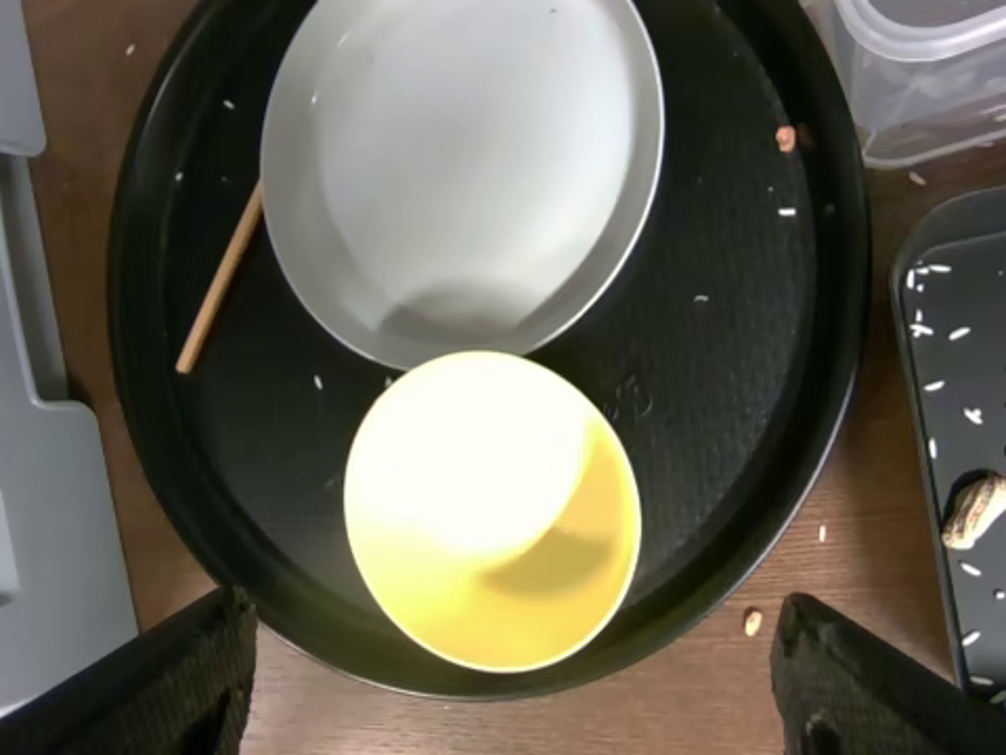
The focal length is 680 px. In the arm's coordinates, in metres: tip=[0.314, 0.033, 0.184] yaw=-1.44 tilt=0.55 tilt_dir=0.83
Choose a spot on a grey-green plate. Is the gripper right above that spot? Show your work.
Grey-green plate: pixel (460, 170)
Where the gripper would land: (685, 455)
Error right in the picture ≈ -0.098 m
Error up in the picture ≈ 0.121 m
Picture right, in the arm's axes = (cos(yaw), sin(yaw)) = (cos(-1.44), sin(-1.44)) = (0.130, -0.991)
Picture up, in the arm's axes = (-sin(yaw), cos(yaw)) = (0.991, 0.130)
Move = error right × picture right + error up × picture up = -0.098 × (0.130, -0.991) + 0.121 × (0.991, 0.130) = (0.107, 0.113) m
New position = tip + move = (0.314, 0.033) + (0.107, 0.113) = (0.421, 0.146) m
Distance to move = √(0.107² + 0.113²) = 0.156 m
Lined up (within 0.02 m)? 0.156 ≥ 0.02, so no
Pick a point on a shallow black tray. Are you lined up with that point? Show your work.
Shallow black tray: pixel (954, 378)
Where the gripper would land: (685, 455)
Error right in the picture ≈ 0.092 m
Error up in the picture ≈ 0.031 m
Picture right, in the arm's axes = (cos(yaw), sin(yaw)) = (cos(-1.44), sin(-1.44)) = (0.130, -0.991)
Picture up, in the arm's axes = (-sin(yaw), cos(yaw)) = (0.991, 0.130)
Move = error right × picture right + error up × picture up = 0.092 × (0.130, -0.991) + 0.031 × (0.991, 0.130) = (0.043, -0.087) m
New position = tip + move = (0.314, 0.033) + (0.043, -0.087) = (0.357, -0.054) m
Distance to move = √(0.043² + (-0.087)²) = 0.097 m
Lined up (within 0.02 m)? 0.097 ≥ 0.02, so no
